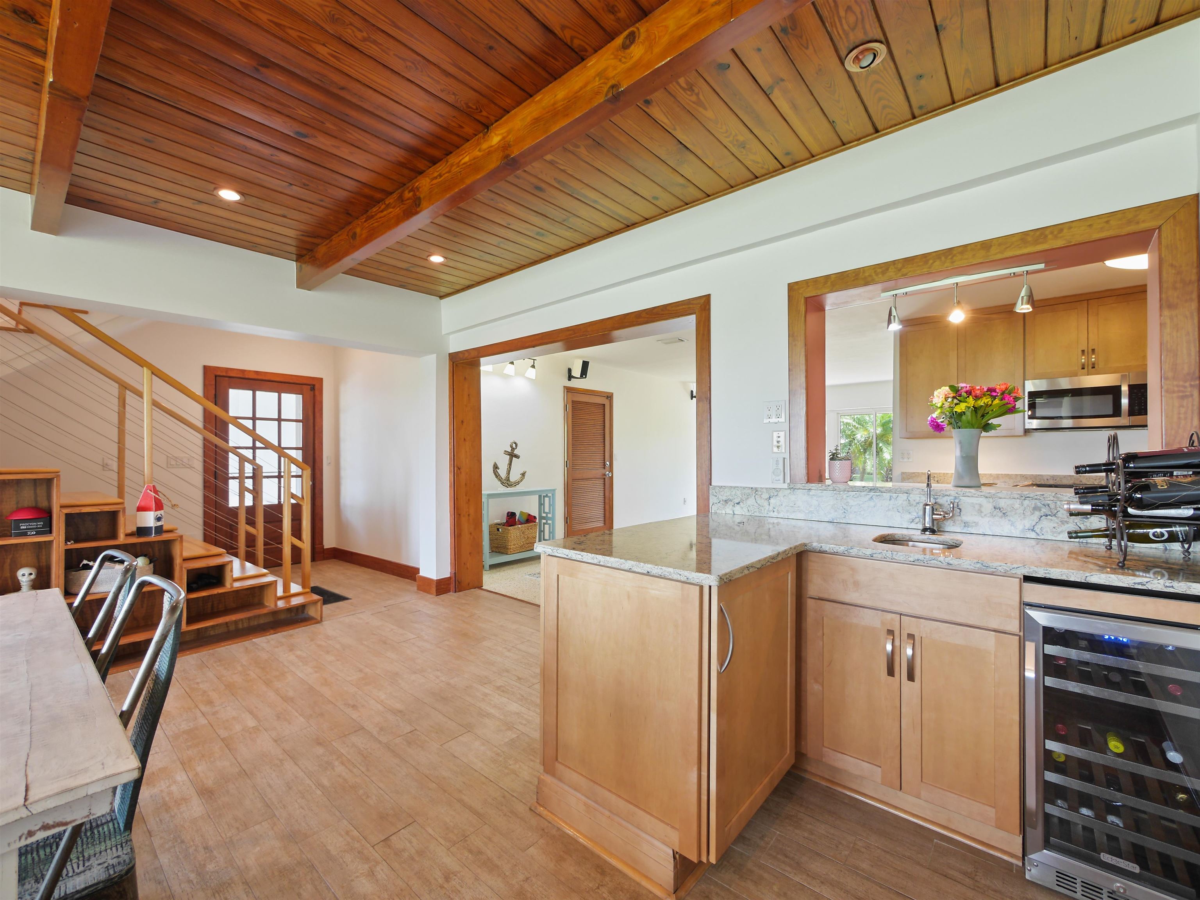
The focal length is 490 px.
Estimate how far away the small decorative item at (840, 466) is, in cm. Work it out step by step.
Opposite edges: (840, 444), (840, 484)
Real size ~ 19.3 cm
Size in pixels = 484 - 444 = 40 px
Distance = focal length * real size / size in pixels = 490 * 19.3 / 40 = 236.4 cm
